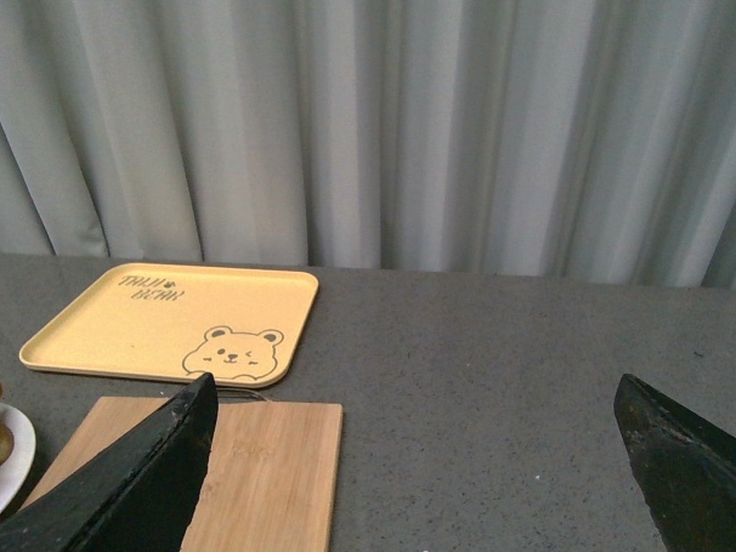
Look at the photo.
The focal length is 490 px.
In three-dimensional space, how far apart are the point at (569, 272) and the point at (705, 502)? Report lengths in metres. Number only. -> 0.734
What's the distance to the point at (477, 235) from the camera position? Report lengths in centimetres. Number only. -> 74.2
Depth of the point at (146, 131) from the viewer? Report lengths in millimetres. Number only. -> 634
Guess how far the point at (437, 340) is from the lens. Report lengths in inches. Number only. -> 22.9
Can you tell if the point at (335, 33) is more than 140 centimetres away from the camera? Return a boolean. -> False
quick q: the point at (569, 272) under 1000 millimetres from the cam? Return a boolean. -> True
